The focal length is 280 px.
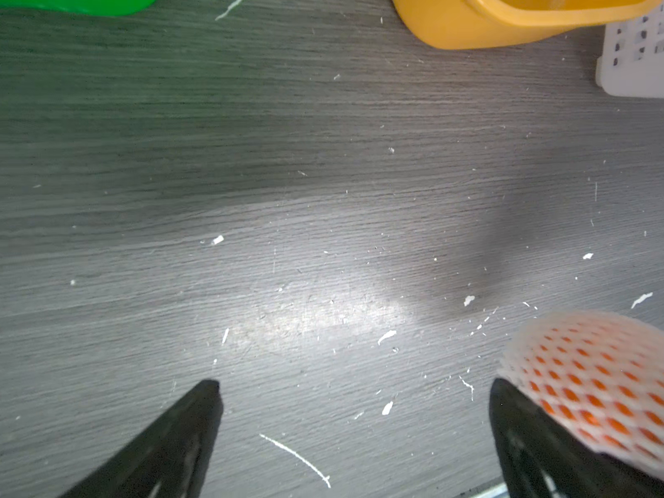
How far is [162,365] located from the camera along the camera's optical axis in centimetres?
17.1

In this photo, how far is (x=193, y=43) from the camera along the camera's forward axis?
0.460 feet

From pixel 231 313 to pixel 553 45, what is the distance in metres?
0.287

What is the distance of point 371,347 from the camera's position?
0.676 ft

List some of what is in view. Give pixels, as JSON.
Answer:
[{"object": "foam net", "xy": [589, 332]}]

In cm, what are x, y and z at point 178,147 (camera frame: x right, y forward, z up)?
(-8.0, 14.9, 5.0)

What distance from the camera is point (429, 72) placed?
173 millimetres

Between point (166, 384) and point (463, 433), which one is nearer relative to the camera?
point (166, 384)

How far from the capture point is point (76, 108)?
0.135m

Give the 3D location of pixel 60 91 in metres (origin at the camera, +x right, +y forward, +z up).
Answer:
(-0.124, 0.132, 0.068)

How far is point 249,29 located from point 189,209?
0.095 metres

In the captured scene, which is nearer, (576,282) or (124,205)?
(124,205)

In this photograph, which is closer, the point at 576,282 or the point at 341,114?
the point at 341,114

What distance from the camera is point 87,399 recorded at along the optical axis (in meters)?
0.165

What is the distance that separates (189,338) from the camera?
0.172 metres

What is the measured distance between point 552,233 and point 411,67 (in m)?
0.179

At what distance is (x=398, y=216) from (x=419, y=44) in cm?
10.1

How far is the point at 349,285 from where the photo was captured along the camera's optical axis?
0.191m
